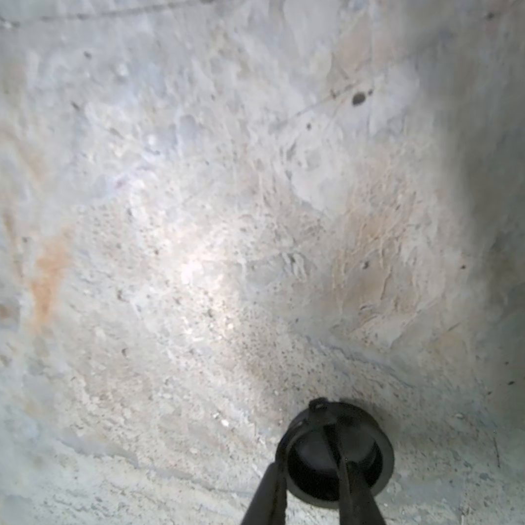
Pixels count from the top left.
how far is the black plug @ x=335, y=450 away from the gripper tips
I need it in centimeters.
Answer: 1 cm
